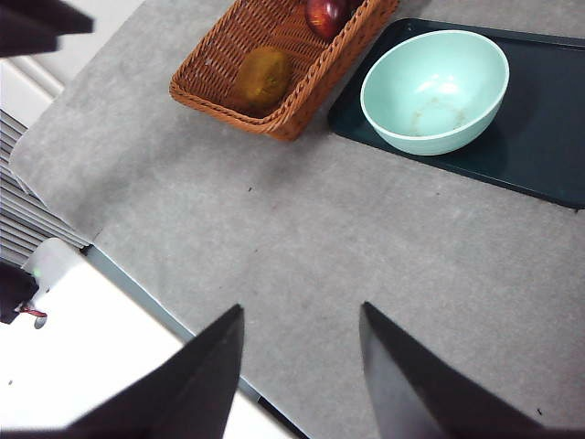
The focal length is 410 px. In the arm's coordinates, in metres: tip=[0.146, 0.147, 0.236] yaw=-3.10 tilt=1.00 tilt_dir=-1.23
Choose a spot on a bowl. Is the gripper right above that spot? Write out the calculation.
Bowl: pixel (435, 91)
Spot straight below the gripper: (429, 412)
Gap right in the image ≈ 0.054 m
Gap up in the image ≈ 0.279 m
Image right, in the arm's axes = (cos(yaw), sin(yaw)) = (cos(-3.10), sin(-3.10)) = (-0.999, -0.042)
Image up, in the arm's axes = (-sin(yaw), cos(yaw)) = (0.042, -0.999)
Move = gap right · image right + gap up · image up = 0.054 · (-0.999, -0.042) + 0.279 · (0.042, -0.999) = (-0.042, -0.281) m
Target = tip + move = (0.146, 0.147) + (-0.042, -0.281) = (0.104, -0.134) m
Length of the move = √((-0.042)² + (-0.281)²) = 0.284 m
Lined up (within 0.02 m)? 0.284 ≥ 0.02, so no
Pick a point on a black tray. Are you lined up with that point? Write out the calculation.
Black tray: pixel (549, 146)
Spot straight below the gripper: (429, 412)
Gap right in the image ≈ 0.128 m
Gap up in the image ≈ 0.193 m
Image right, in the arm's axes = (cos(yaw), sin(yaw)) = (cos(-3.10), sin(-3.10)) = (-0.999, -0.042)
Image up, in the arm's axes = (-sin(yaw), cos(yaw)) = (0.042, -0.999)
Move = gap right · image right + gap up · image up = 0.128 · (-0.999, -0.042) + 0.193 · (0.042, -0.999) = (-0.120, -0.198) m
Target = tip + move = (0.146, 0.147) + (-0.120, -0.198) = (0.026, -0.051) m
Length of the move = √((-0.120)² + (-0.198)²) = 0.232 m
Lined up (within 0.02 m)? 0.232 ≥ 0.02, so no
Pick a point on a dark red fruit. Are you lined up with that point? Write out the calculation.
Dark red fruit: pixel (325, 14)
Spot straight below the gripper: (429, 412)
Gap right in the image ≈ -0.035 m
Gap up in the image ≈ 0.381 m
Image right, in the arm's axes = (cos(yaw), sin(yaw)) = (cos(-3.10), sin(-3.10)) = (-0.999, -0.042)
Image up, in the arm's axes = (-sin(yaw), cos(yaw)) = (0.042, -0.999)
Move = gap right · image right + gap up · image up = -0.035 · (-0.999, -0.042) + 0.381 · (0.042, -0.999) = (0.051, -0.379) m
Target = tip + move = (0.146, 0.147) + (0.051, -0.379) = (0.197, -0.232) m
Length of the move = √(0.051² + (-0.379)²) = 0.382 m
Lined up (within 0.02 m)? 0.382 ≥ 0.02, so no
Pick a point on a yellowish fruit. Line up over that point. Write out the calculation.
Yellowish fruit: pixel (263, 78)
Spot straight below the gripper: (429, 412)
Gap right in the image ≈ -0.113 m
Gap up in the image ≈ 0.327 m
Image right, in the arm's axes = (cos(yaw), sin(yaw)) = (cos(-3.10), sin(-3.10)) = (-0.999, -0.042)
Image up, in the arm's axes = (-sin(yaw), cos(yaw)) = (0.042, -0.999)
Move = gap right · image right + gap up · image up = -0.113 · (-0.999, -0.042) + 0.327 · (0.042, -0.999) = (0.127, -0.322) m
Target = tip + move = (0.146, 0.147) + (0.127, -0.322) = (0.273, -0.175) m
Length of the move = √(0.127² + (-0.322)²) = 0.346 m
Lined up already (within 0.02 m)? 0.346 ≥ 0.02, so no
